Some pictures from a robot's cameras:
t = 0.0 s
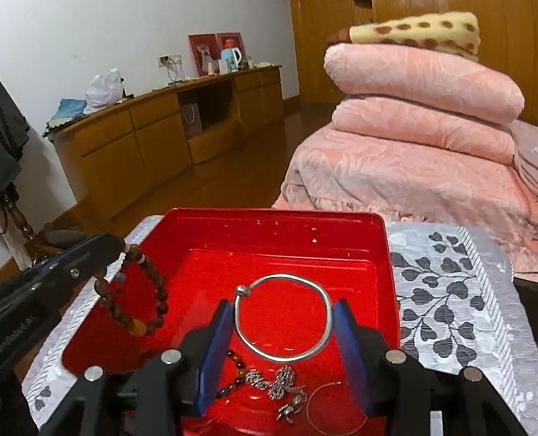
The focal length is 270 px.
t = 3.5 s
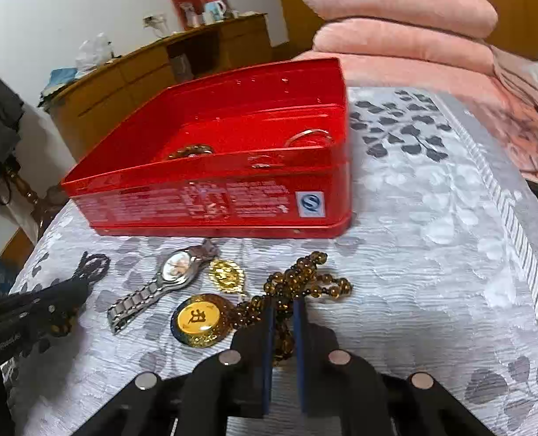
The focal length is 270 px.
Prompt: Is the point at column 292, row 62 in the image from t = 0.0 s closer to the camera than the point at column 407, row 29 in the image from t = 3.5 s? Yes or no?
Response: No

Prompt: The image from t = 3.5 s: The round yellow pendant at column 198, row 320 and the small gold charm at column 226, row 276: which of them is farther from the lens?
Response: The small gold charm

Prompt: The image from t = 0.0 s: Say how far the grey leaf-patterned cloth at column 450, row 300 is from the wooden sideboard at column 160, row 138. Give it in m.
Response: 1.73 meters

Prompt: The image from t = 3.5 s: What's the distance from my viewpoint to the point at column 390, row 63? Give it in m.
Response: 0.66 meters

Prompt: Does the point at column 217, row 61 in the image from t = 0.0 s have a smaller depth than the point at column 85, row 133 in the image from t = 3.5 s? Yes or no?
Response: No

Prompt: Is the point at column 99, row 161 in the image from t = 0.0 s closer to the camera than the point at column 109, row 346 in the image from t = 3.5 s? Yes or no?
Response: No

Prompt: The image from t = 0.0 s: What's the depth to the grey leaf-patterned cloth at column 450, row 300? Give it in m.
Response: 0.22 meters

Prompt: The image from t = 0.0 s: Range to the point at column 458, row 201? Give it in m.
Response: 0.53 meters

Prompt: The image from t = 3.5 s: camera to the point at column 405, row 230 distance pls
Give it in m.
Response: 0.16 meters

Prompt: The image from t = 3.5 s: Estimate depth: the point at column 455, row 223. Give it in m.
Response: 0.15 meters

